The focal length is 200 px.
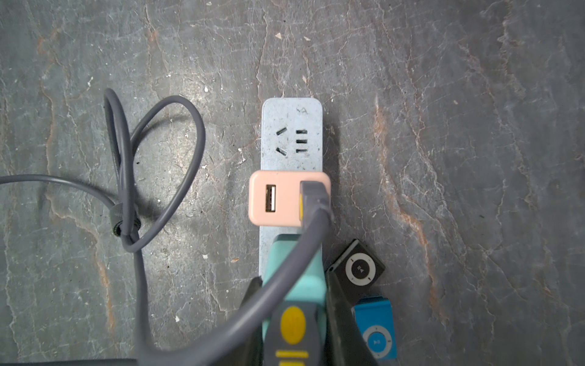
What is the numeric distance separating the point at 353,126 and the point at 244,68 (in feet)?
0.342

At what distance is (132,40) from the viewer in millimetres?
180

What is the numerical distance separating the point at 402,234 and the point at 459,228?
0.046 m

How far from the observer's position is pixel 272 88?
0.175 metres

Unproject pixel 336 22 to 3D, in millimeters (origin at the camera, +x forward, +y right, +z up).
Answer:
(176, 41, 124)

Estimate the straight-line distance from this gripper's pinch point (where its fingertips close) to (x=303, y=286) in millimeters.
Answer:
24

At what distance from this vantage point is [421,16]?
17.3 centimetres

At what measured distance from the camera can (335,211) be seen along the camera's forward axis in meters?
0.170

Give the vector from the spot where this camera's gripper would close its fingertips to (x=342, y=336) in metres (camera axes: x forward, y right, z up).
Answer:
(-0.037, 0.015, 0.009)

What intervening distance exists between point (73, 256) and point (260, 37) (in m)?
0.236

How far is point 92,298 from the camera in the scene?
0.173 m

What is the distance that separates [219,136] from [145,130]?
0.065 metres

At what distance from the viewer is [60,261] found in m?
0.174

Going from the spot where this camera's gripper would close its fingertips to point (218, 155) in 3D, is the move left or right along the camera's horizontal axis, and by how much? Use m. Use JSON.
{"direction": "left", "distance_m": 0.059}

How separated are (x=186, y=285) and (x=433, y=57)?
273 millimetres

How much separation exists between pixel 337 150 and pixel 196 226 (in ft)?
0.435

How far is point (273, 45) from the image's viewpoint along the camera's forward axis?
0.579 ft

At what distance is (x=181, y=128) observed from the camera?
6.92 inches

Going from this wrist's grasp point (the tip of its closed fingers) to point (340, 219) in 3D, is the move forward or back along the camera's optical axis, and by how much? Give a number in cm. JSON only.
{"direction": "forward", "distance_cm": 7.4}

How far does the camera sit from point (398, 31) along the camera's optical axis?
17.4 cm

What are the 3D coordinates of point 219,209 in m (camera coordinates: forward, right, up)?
(0.172, -0.058, -0.025)

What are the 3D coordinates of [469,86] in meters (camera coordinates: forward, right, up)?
(0.170, 0.151, 0.070)
